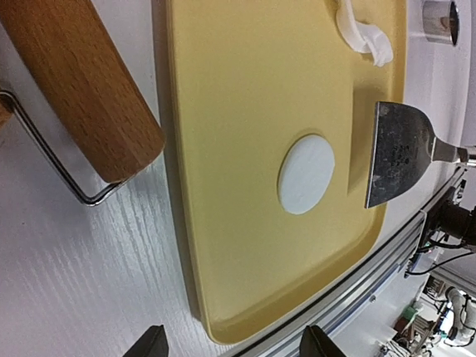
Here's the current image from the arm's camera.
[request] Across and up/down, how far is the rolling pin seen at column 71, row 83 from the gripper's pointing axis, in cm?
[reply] left by 5.1 cm, then up by 8.7 cm
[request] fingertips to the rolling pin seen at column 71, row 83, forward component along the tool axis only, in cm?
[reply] around 1.6 cm
